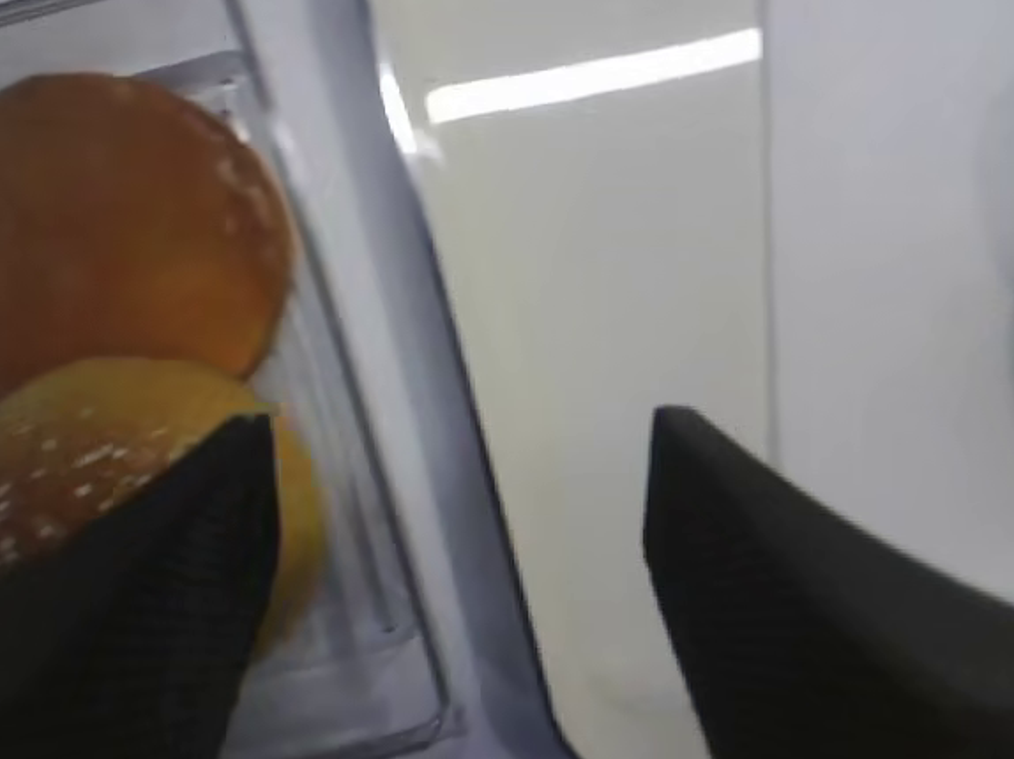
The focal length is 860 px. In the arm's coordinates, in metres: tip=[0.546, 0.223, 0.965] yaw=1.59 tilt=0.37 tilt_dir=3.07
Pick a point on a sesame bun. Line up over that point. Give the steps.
Sesame bun: pixel (101, 221)
Spot straight below the gripper: (440, 401)
Offset right in the picture ~ -0.085 m
Offset up in the picture ~ 0.050 m
Picture right, in the arm's axes = (cos(yaw), sin(yaw)) = (cos(1.59), sin(1.59)) = (-0.019, 1.000)
Picture up, in the arm's axes = (-sin(yaw), cos(yaw)) = (-1.000, -0.019)
Move = offset right * picture right + offset up * picture up = -0.085 * (-0.019, 1.000) + 0.050 * (-1.000, -0.019) = (-0.048, -0.086) m
New position = tip + move = (0.546, 0.223) + (-0.048, -0.086) = (0.498, 0.137) m
Distance to move = sqrt((-0.048)**2 + (-0.086)**2) = 0.098 m
Lined up before the move (within 0.02 m)? 0.098 >= 0.02, so no
